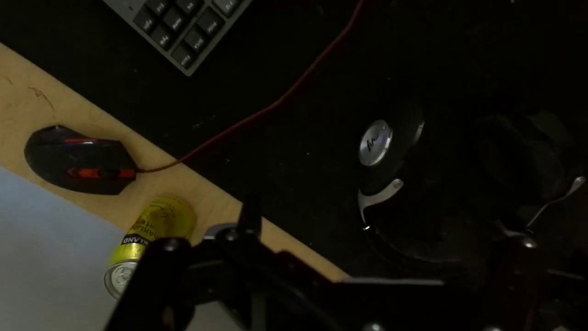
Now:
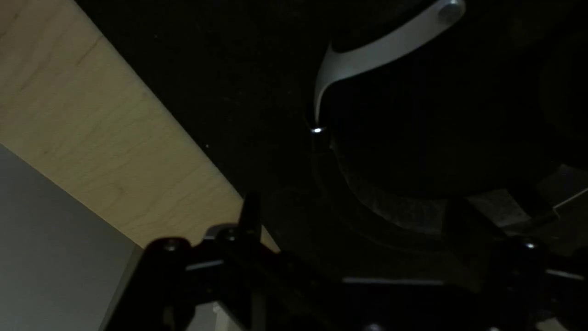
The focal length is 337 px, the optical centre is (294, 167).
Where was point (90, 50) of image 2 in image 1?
hidden
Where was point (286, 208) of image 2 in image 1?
[367, 264]
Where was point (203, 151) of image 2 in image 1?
[310, 245]
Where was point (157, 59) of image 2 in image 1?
[278, 208]
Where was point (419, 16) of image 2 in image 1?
[387, 185]
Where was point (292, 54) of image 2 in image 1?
[342, 185]
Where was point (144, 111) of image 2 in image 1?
[275, 234]
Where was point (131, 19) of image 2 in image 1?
[263, 195]
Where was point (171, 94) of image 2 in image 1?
[287, 222]
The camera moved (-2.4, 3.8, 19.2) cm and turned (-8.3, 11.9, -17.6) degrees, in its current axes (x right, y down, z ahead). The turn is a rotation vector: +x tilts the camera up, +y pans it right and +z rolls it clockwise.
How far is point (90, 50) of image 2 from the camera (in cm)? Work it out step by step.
In image 1: hidden, so can't triangulate
Depth by eye ≈ 20.8 cm
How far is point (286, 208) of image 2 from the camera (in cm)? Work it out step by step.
In image 1: (367, 264)
Lens distortion: small
With the camera's turn undone = (367, 264) rotated by (8.3, -11.9, 17.6) degrees = (272, 219)
Shift in x = 272 − 286 = -14 px
Pixels from centre = 272 − 294 = -22 px
Depth = (focal length × move right − pixels from centre × move ahead) / shift = (337 × (-2.4) − (-22) × 19.2) / (-14) = (-808.8 − (-422.4)) / (-14) = -386.4 / (-14) = 27.6 cm
